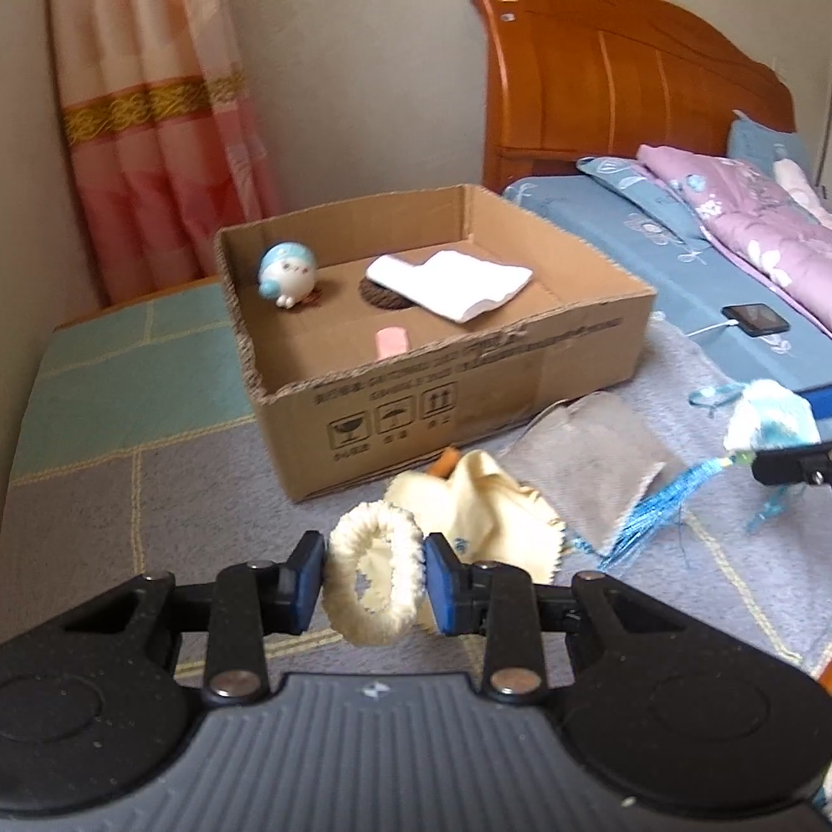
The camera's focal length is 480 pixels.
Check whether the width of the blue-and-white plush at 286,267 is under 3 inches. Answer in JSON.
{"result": true}
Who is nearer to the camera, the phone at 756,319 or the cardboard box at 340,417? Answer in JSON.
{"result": "cardboard box"}
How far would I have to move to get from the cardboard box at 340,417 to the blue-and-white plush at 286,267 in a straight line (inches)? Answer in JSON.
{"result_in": 7.0}
